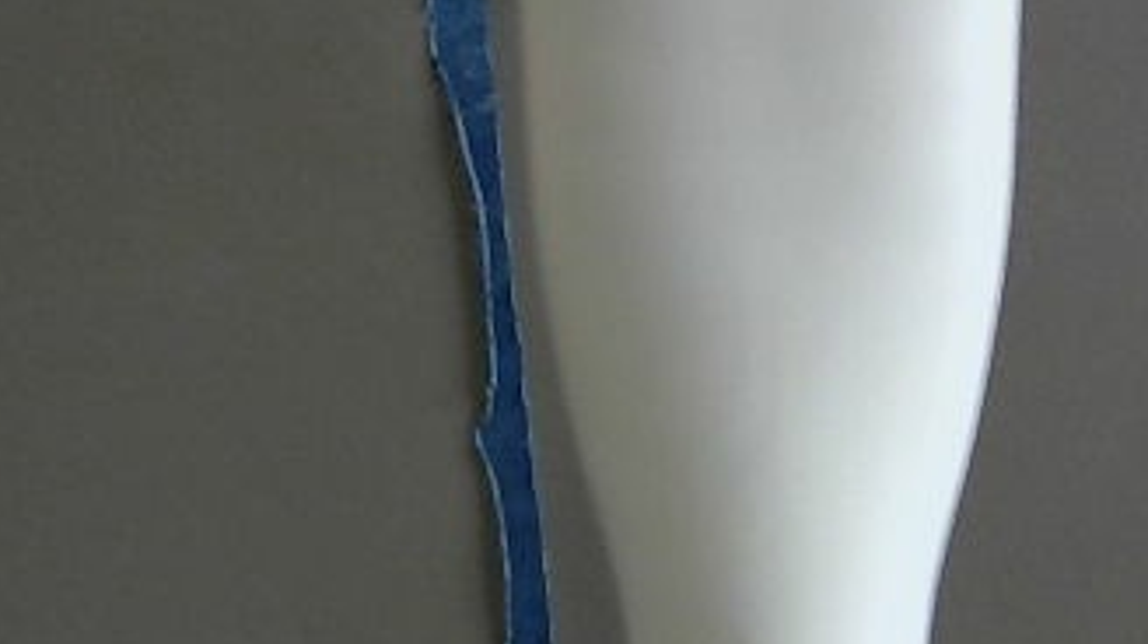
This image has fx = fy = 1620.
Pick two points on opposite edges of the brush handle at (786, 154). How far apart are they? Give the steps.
Actual size ≈ 3.6 cm
Endpoints: (526, 154), (1009, 154)
Size in the image = 1009 - 526 = 483 px
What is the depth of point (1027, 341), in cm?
26.6
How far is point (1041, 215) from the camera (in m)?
0.263
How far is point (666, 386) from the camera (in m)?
0.115
